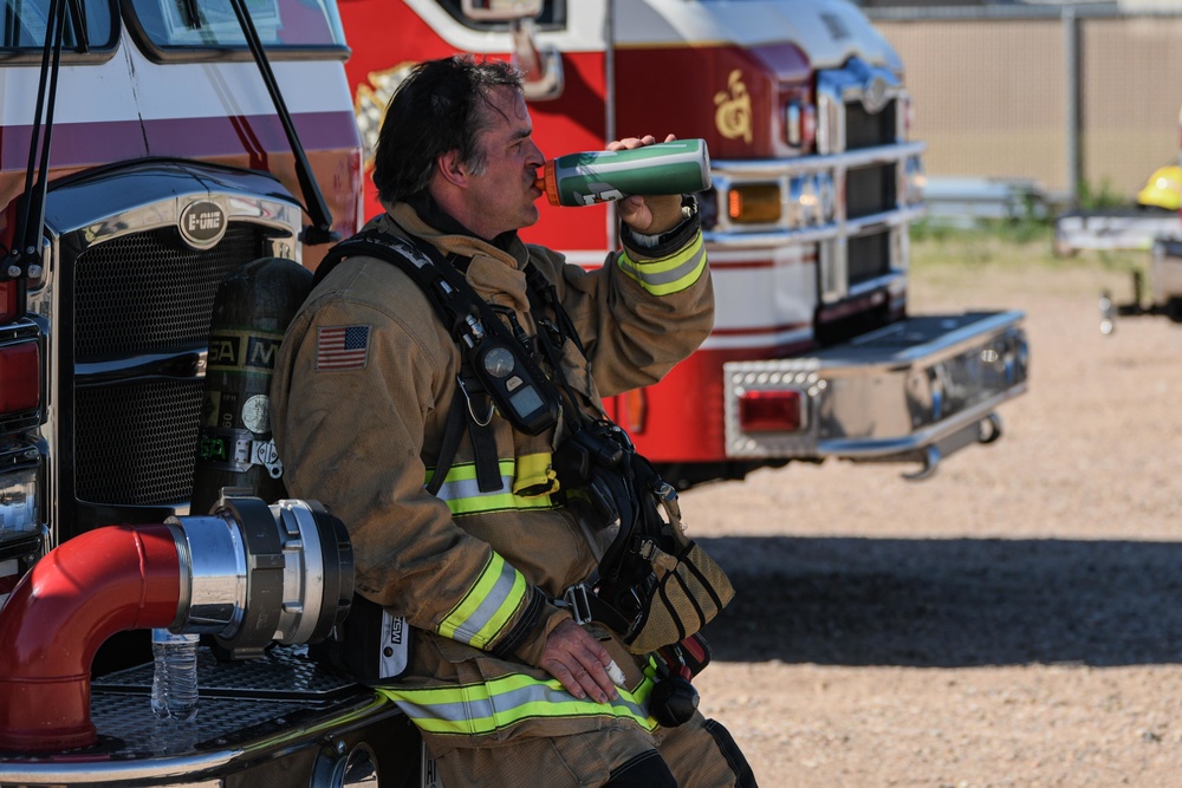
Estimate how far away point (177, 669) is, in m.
6.33
